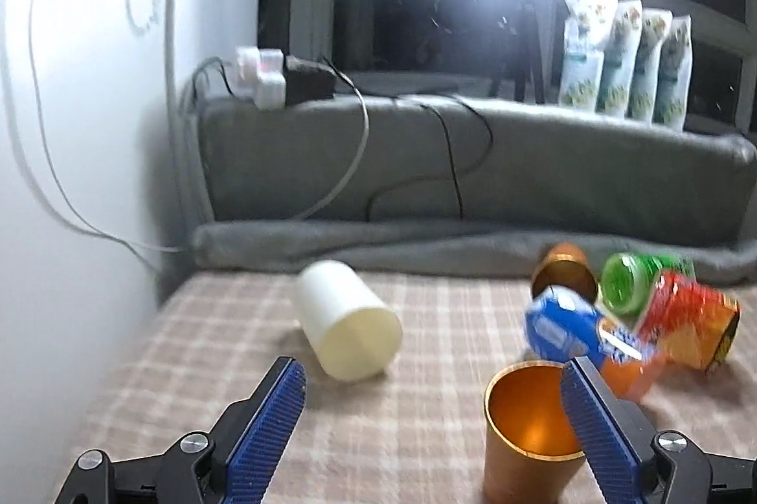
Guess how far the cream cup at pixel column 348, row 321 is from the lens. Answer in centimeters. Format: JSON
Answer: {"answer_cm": 29.1}
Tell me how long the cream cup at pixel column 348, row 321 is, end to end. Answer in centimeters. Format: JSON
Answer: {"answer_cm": 11.5}
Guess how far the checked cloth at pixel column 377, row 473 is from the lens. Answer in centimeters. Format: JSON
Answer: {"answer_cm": 24.0}
